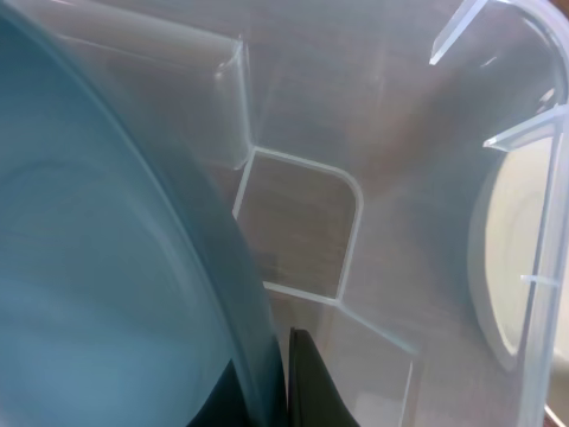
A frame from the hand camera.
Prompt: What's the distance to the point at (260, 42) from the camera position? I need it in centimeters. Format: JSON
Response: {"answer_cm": 24.1}

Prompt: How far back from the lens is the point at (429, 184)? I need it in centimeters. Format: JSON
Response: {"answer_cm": 23.8}

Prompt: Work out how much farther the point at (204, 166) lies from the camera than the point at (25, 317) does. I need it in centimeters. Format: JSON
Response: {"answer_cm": 8.4}

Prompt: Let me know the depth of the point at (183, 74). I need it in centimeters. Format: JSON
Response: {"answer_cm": 16.1}

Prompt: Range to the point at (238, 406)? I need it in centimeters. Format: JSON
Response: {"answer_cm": 6.3}

